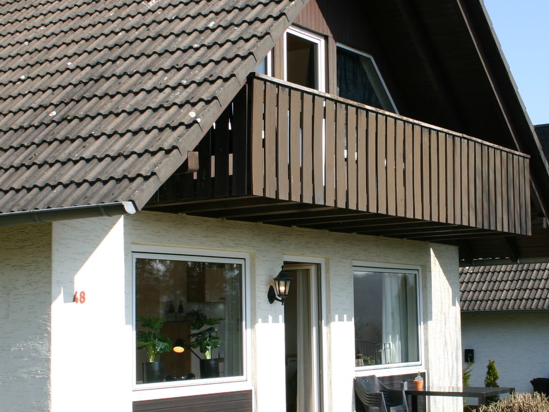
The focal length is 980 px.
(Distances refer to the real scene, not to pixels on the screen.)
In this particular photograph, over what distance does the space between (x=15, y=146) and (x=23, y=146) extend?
11 centimetres

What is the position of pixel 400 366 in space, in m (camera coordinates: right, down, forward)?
(1.77, 2.26, 13.74)

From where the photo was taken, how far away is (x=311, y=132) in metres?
9.51

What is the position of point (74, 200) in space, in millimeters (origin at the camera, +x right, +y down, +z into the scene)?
(-1558, -45, 7756)

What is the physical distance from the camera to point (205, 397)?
10.2 metres

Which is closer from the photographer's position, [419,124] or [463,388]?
[419,124]

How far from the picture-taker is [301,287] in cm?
1255

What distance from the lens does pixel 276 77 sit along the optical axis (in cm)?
1105

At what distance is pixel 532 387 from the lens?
2080cm

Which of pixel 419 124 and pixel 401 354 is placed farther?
pixel 401 354

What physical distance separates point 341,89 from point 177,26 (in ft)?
10.7

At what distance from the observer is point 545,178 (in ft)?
46.6

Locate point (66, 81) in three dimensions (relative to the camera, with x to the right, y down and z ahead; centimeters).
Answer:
(-204, -123, 974)

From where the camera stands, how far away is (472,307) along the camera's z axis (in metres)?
21.9

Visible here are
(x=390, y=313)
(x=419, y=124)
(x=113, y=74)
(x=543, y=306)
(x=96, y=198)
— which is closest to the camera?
(x=96, y=198)

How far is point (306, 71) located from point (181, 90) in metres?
3.47

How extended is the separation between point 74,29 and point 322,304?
4.44 metres

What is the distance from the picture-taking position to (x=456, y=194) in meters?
11.9

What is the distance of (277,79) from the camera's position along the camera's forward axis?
9.67 meters

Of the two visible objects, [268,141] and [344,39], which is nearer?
[268,141]

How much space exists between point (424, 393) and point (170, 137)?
595 cm

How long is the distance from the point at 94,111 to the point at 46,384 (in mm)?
2451

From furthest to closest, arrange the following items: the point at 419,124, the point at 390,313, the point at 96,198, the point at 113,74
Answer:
1. the point at 390,313
2. the point at 419,124
3. the point at 113,74
4. the point at 96,198
